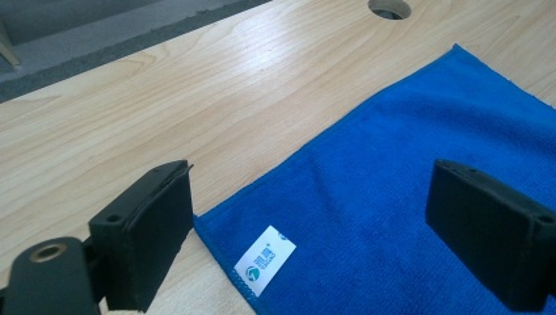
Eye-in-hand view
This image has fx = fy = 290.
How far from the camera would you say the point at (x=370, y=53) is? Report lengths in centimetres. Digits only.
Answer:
27.5
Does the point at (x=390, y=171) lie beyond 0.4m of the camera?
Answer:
no
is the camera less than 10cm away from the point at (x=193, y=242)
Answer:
no
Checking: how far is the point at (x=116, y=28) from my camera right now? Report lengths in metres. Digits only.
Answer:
1.202
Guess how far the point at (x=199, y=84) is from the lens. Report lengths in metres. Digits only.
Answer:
0.241
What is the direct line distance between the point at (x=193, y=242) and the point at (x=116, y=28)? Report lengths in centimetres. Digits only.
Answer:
135.5
